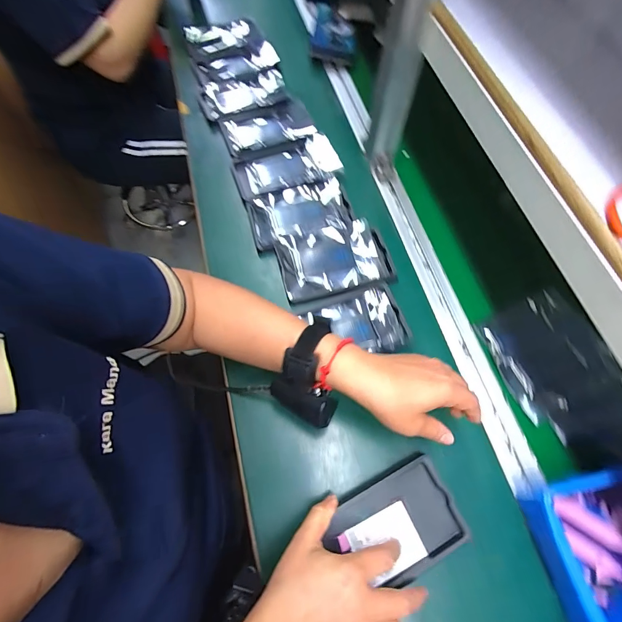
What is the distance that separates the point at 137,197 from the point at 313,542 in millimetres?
1257

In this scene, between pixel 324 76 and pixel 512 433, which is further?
pixel 324 76

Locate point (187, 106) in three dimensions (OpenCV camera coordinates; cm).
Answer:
(-22.3, -36.9, 62.4)

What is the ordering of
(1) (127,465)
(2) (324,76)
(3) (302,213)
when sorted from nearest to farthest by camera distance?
1. (1) (127,465)
2. (3) (302,213)
3. (2) (324,76)

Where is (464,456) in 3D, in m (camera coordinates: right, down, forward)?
(0.187, 0.177, 0.420)

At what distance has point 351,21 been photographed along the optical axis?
703 millimetres

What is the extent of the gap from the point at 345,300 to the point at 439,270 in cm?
15.7

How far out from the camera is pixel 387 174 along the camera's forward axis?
57.1 cm

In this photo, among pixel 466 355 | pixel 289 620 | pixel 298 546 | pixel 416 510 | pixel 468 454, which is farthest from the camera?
pixel 466 355

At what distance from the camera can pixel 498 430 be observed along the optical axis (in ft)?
1.399

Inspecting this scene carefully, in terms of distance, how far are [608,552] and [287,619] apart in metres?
0.336

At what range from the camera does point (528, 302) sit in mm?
489

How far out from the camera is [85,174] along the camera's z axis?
91.6 cm

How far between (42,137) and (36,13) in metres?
0.307

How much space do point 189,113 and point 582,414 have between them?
768 mm

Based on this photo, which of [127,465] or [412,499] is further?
[412,499]

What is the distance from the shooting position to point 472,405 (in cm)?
32.7

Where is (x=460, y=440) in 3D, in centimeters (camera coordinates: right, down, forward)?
(18.4, 15.9, 42.5)

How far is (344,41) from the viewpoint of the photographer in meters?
0.692

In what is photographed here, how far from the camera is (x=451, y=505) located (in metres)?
0.369

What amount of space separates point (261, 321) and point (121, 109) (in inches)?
29.10

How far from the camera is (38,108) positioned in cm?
75.7

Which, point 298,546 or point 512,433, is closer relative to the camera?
point 298,546
